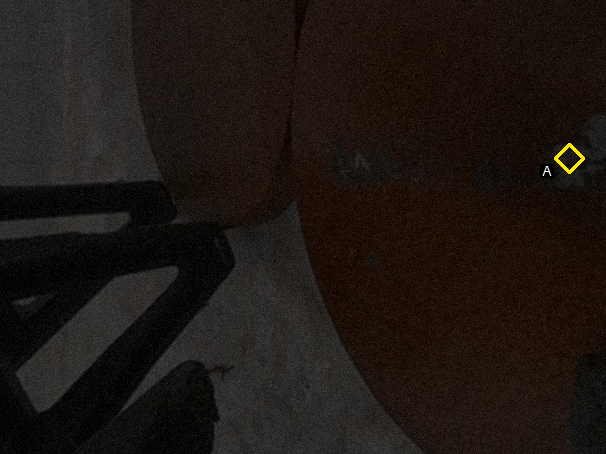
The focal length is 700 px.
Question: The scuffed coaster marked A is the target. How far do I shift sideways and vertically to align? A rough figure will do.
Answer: 2 cm to the right, 3 cm up

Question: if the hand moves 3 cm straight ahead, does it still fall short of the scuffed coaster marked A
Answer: nope

